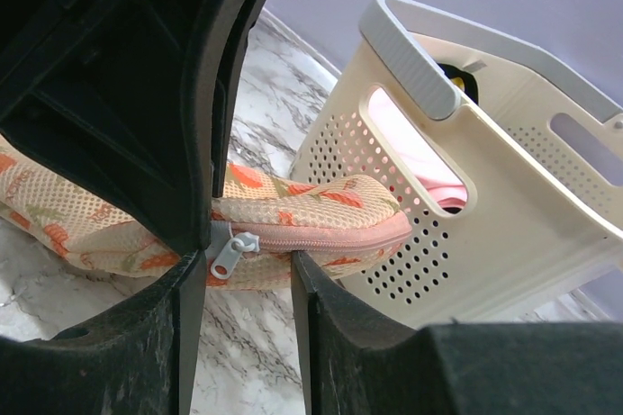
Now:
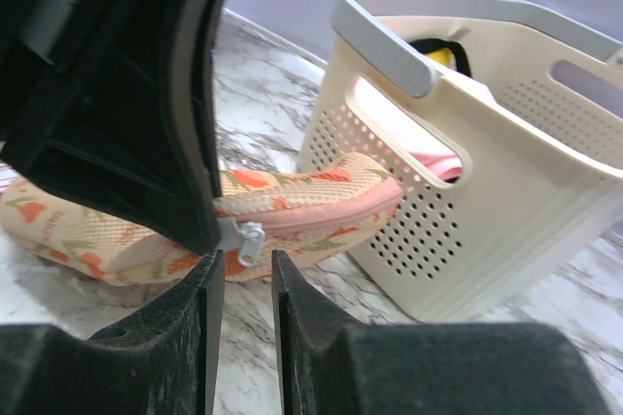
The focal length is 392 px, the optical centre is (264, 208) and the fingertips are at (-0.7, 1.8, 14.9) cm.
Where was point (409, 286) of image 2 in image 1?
[385, 307]
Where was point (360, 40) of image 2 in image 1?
[387, 51]
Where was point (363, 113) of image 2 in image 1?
[374, 125]
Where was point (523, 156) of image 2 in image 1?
[532, 199]
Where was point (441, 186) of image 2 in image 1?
[440, 214]
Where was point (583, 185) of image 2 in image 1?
[585, 240]
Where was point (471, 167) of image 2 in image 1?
[475, 201]
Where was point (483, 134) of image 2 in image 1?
[496, 170]
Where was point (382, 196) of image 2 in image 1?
[392, 231]
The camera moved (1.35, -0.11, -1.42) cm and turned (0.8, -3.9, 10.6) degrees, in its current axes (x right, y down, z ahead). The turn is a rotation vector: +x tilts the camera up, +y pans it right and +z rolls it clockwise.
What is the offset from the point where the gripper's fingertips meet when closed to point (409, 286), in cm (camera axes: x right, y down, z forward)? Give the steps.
Same point in image 1: (385, 307)
Lens distortion: small
Without the rotation = (385, 307) rotated by (-0.8, 3.9, -10.6) degrees = (433, 288)
Disparity in x = 433 - 409 = 24 px
Pixels from centre = 433 - 264 = 169 px
Depth = (focal length · move right - pixels from centre · move ahead) / disparity = (392 · 1.35 - 169 · (-1.42)) / 24 = (529.2 - (-239.98)) / 24 = 769.18 / 24 = 32.0 cm
Right of the camera = (x - centre x) · depth / focal length = (409 - 264) · 32.0 / 392 = 11.8 cm
Down from the camera = (y - centre y) · depth / focal length = (286 - 208) · 32.0 / 392 = 6.4 cm
Offset = (right, down, depth) - fingertips = (11.8, 6.4, 32.0) - (-0.7, 1.8, 14.9) = (12.5, 4.6, 17.1) cm
If I closed now, would that point be between the fingertips? no
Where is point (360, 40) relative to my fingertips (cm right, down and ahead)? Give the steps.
Same point in image 1: (387, 51)
Lens distortion: small
Without the rotation = (387, 51) rotated by (-0.8, 3.9, -10.6) degrees = (385, 31)
Disparity in x = 385 - 360 = 25 px
Pixels from centre = 385 - 264 = 121 px
Depth = (focal length · move right - pixels from centre · move ahead) / disparity = (392 · 1.35 - 121 · (-1.42)) / 25 = (529.2 - (-171.82)) / 25 = 701.02 / 25 = 28.0 cm
Right of the camera ≈ 7.0 cm
Down from the camera ≈ -12.1 cm
Offset = (right, down, depth) - fingertips = (7.0, -12.1, 28.0) - (-0.7, 1.8, 14.9) = (7.7, -13.9, 13.1) cm
If I closed now, would that point be between the fingertips? no
